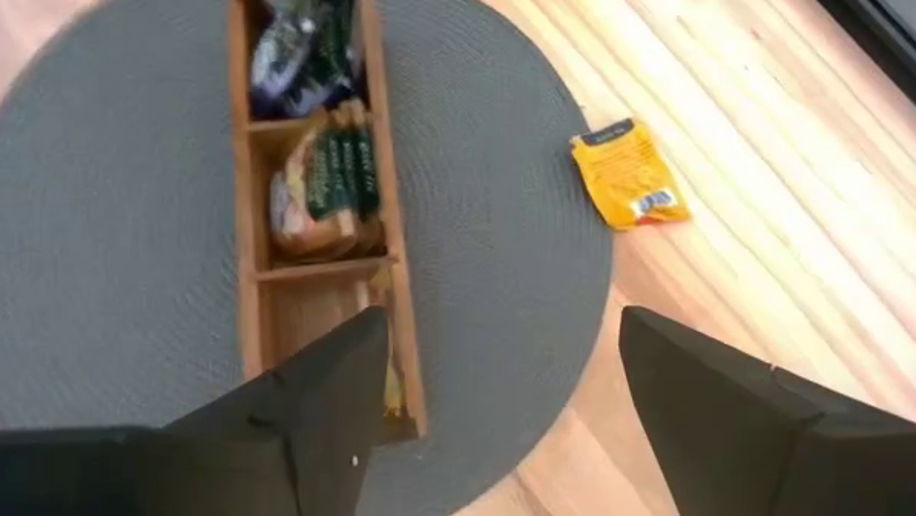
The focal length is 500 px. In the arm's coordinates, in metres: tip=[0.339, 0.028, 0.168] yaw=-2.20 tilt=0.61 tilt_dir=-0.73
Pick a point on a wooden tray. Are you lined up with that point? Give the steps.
Wooden tray: pixel (298, 298)
Going straight down, the gripper lands at: (458, 350)
Gap right in the picture ~ -0.089 m
Gap up in the picture ~ 0.027 m
Picture right, in the arm's axes = (cos(yaw), sin(yaw)) = (cos(-2.20), sin(-2.20)) = (-0.589, -0.808)
Picture up, in the arm's axes = (-sin(yaw), cos(yaw)) = (0.808, -0.589)
Move = gap right * picture right + gap up * picture up = -0.089 * (-0.589, -0.808) + 0.027 * (0.808, -0.589) = (0.074, 0.056) m
New position = tip + move = (0.339, 0.028) + (0.074, 0.056) = (0.413, 0.084) m
Length of the move = sqrt(0.074**2 + 0.056**2) = 0.093 m
Lined up (within 0.02 m)? 0.093 >= 0.02, so no
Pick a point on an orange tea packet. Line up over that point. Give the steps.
Orange tea packet: pixel (625, 171)
Going straight down, the gripper lands at: (458, 350)
Gap right in the picture ~ 0.103 m
Gap up in the picture ~ 0.111 m
Picture right, in the arm's axes = (cos(yaw), sin(yaw)) = (cos(-2.20), sin(-2.20)) = (-0.589, -0.808)
Picture up, in the arm's axes = (-sin(yaw), cos(yaw)) = (0.808, -0.589)
Move = gap right * picture right + gap up * picture up = 0.103 * (-0.589, -0.808) + 0.111 * (0.808, -0.589) = (0.029, -0.149) m
New position = tip + move = (0.339, 0.028) + (0.029, -0.149) = (0.368, -0.121) m
Length of the move = sqrt(0.029**2 + (-0.149)**2) = 0.152 m
Lined up before the move (within 0.02 m)? 0.152 >= 0.02, so no
